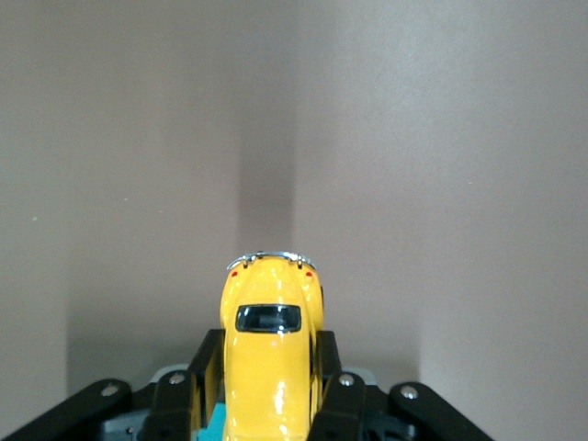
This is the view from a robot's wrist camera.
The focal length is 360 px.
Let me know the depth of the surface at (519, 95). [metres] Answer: It's 0.30 metres away.
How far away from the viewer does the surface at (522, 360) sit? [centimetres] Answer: The surface at (522, 360) sits about 30 centimetres away.
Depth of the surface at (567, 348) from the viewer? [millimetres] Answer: The depth is 299 millimetres.
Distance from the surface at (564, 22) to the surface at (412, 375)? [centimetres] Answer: I'd say 32 centimetres.
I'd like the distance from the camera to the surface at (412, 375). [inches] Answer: The camera is 12 inches from the surface at (412, 375).
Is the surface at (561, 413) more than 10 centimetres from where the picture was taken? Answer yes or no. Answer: yes
